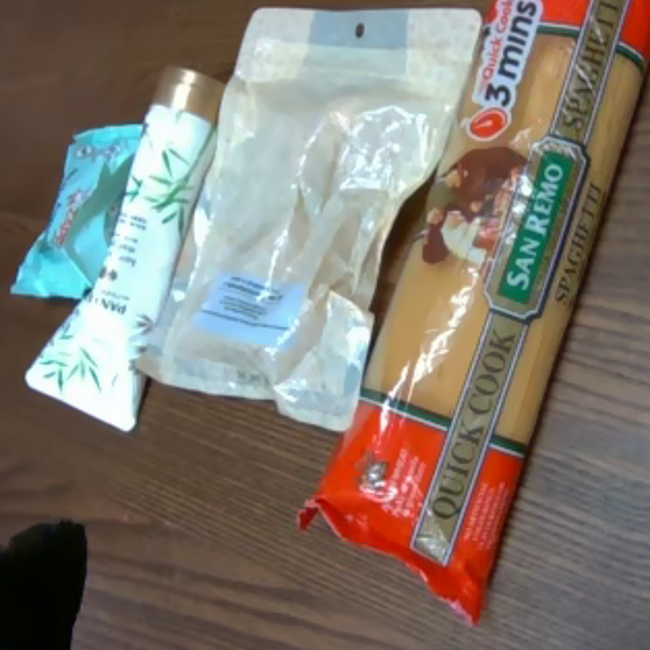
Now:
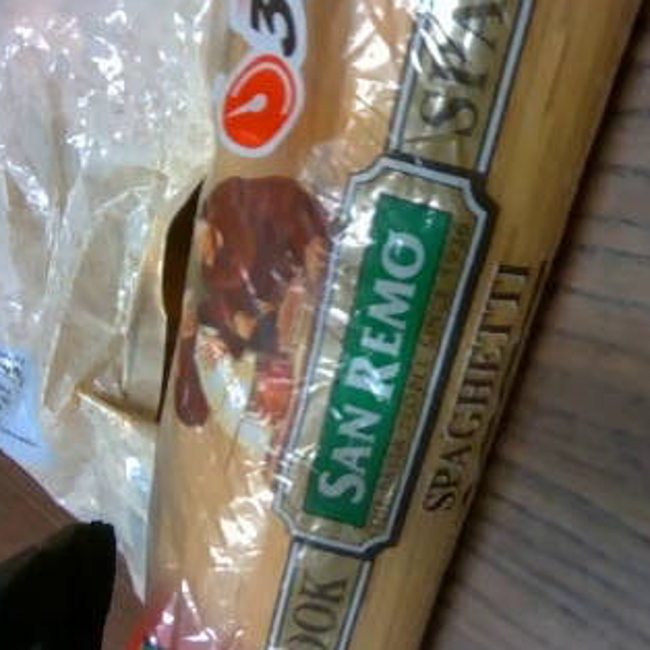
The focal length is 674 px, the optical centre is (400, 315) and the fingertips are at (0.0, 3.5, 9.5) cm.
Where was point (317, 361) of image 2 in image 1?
[513, 217]
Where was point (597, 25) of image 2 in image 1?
[623, 102]
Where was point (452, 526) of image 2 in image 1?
[564, 319]
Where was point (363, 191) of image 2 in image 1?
[538, 148]
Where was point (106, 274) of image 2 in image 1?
[348, 238]
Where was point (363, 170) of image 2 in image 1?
[538, 141]
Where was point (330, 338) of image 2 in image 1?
[520, 205]
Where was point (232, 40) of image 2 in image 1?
[473, 105]
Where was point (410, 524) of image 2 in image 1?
[548, 307]
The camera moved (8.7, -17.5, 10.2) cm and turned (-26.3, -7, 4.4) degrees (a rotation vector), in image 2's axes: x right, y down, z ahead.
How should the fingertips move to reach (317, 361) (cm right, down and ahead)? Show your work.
In image 1: (513, 217)
Lens distortion: small
Corrected for the turn = (513, 217) rotated by (26.3, 7, -4.4) degrees = (611, -175)
Shift in y = -175 - 361 = -536 px
Pixels from centre = -175 - 315 = -490 px
Depth = (focal length * move down - pixels from centre * move ahead) / shift = (674 * (-17.5) - (-490) * 10.2) / (-536) = (-11795 - (-4998)) / (-536) = -6797 / (-536) = 12.7 cm
Right of the camera = (x - centre x) * depth / focal length = (317 - 400) * 12.7 / 674 = -1.6 cm
Down from the camera = (y - centre y) * depth / focal length = (361 - 315) * 12.7 / 674 = 0.9 cm
Offset = (right, down, depth) - fingertips = (-1.6, 0.9, 12.7) - (0.0, 3.5, 9.5) = (-1.6, -2.6, 3.2) cm
Would closing now pinch that exact spot? no
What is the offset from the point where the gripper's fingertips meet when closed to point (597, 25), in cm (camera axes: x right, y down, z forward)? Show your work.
In image 1: (623, 102)
Lens distortion: small
Corrected for the turn = (623, 102) rotated by (26.3, 7, -4.4) degrees = (777, -395)
Shift in y = -395 - 25 = -420 px
Pixels from centre = -395 - 315 = -710 px
Depth = (focal length * move down - pixels from centre * move ahead) / shift = (674 * (-17.5) - (-710) * 10.2) / (-420) = (-11795 - (-7242)) / (-420) = -4553 / (-420) = 10.8 cm
Right of the camera = (x - centre x) * depth / focal length = (597 - 400) * 10.8 / 674 = 3.2 cm
Down from the camera = (y - centre y) * depth / focal length = (25 - 315) * 10.8 / 674 = -4.6 cm
Offset = (right, down, depth) - fingertips = (3.2, -4.6, 10.8) - (0.0, 3.5, 9.5) = (3.2, -8.1, 1.3) cm
Would closing now pinch that exact spot? no
